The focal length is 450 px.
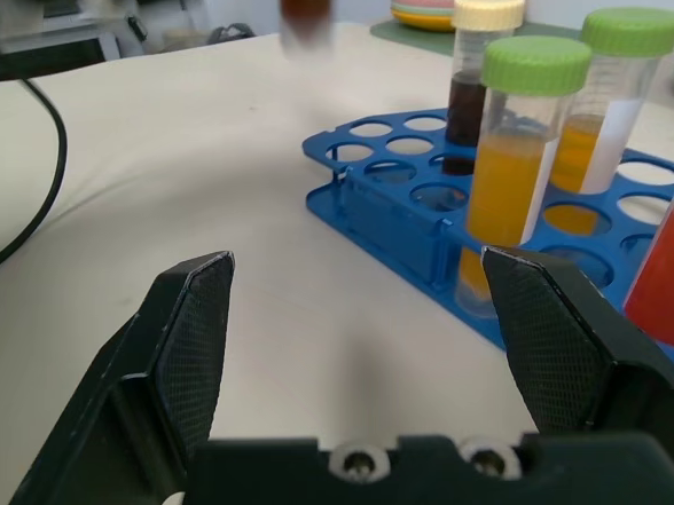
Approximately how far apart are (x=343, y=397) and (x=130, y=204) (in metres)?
0.213

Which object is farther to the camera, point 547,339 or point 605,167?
point 605,167

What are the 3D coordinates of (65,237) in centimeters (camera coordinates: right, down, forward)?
(-17.0, -0.9, 27.6)

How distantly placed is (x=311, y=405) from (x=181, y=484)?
0.120 m

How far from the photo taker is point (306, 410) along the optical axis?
17.3 centimetres

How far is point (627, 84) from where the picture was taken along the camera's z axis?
187mm

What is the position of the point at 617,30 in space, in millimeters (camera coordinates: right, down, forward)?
(107, -85, 177)

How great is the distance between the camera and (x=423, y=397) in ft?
0.583

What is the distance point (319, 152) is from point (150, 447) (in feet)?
0.713

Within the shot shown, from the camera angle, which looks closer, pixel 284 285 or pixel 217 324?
pixel 217 324

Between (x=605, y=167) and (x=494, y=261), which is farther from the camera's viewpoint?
(x=605, y=167)

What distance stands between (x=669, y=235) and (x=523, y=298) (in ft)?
0.271

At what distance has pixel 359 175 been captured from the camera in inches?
9.26

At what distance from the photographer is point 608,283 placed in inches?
6.80

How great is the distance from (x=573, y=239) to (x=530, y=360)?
12.5cm

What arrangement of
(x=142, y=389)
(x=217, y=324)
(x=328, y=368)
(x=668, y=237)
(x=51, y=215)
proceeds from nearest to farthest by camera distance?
1. (x=142, y=389)
2. (x=217, y=324)
3. (x=668, y=237)
4. (x=328, y=368)
5. (x=51, y=215)

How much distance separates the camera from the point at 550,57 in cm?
14.4

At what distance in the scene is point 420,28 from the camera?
695 millimetres

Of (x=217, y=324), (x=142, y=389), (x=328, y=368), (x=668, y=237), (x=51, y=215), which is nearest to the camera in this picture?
(x=142, y=389)

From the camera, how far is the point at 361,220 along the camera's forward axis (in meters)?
0.244

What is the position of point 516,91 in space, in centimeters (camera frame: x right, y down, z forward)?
(5.8, -5.3, 15.0)

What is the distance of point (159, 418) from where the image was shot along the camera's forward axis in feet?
0.201

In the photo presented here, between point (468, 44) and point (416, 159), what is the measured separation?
2.40 inches
